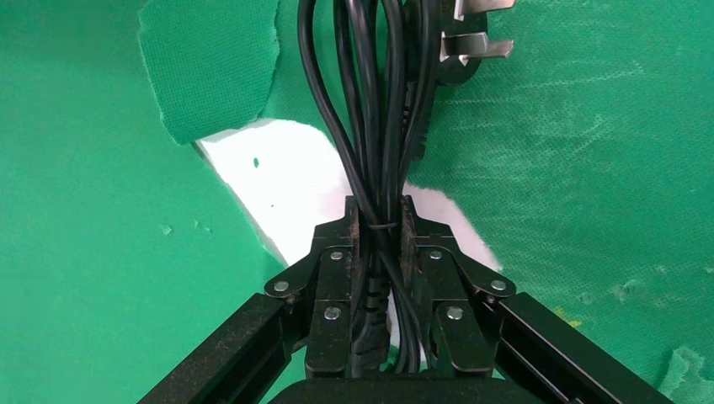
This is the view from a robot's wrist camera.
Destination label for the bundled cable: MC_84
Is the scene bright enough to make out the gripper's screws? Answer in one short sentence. Yes, the lighting is bright enough to see the screws clearly.
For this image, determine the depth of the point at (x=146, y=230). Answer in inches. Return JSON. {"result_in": 8.6}
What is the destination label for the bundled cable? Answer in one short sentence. The destination label for the bundled cable is MC_84.
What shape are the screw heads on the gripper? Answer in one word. Round
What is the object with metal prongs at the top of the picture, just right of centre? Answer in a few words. A black power plug
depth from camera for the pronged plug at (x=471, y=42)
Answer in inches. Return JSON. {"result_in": 5.0}
